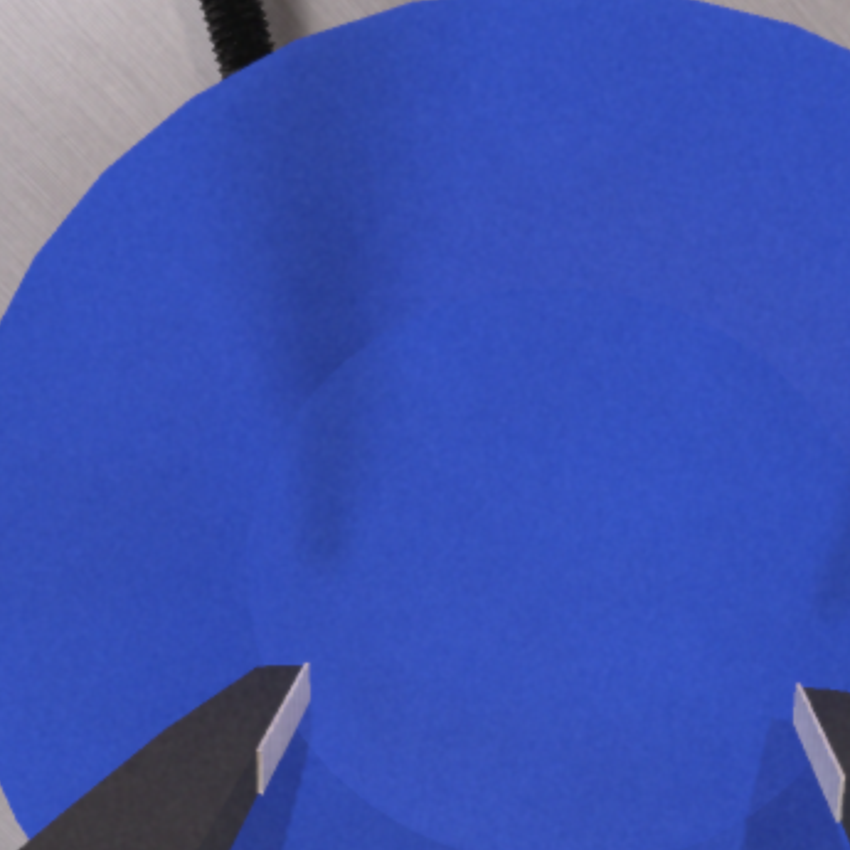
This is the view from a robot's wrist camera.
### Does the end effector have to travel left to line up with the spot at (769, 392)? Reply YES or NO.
NO.

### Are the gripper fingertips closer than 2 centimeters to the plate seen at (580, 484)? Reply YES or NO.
NO.

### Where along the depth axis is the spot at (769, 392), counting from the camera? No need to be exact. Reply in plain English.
As far as I can tell, the spot at (769, 392) is 13 centimeters from the camera.

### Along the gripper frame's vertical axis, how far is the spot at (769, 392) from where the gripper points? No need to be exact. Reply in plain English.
In the wrist camera image, the vertical offset of the spot at (769, 392) from the gripper's pointing line is 4 centimeters up.

